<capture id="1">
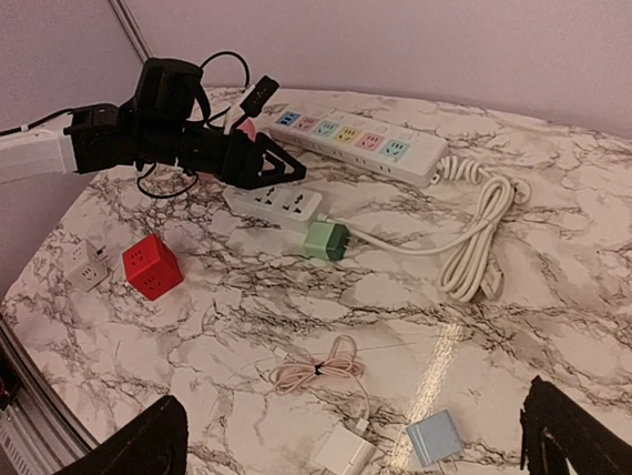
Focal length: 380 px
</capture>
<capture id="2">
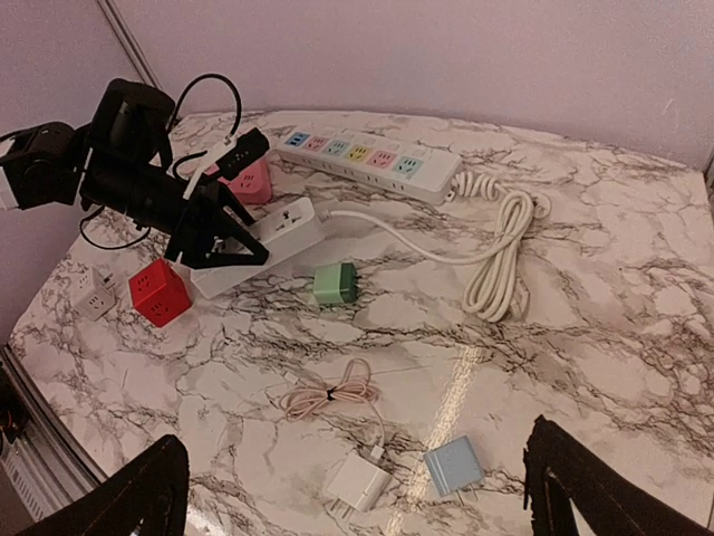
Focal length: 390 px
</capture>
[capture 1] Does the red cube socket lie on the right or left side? Left.
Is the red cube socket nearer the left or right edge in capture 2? Left.
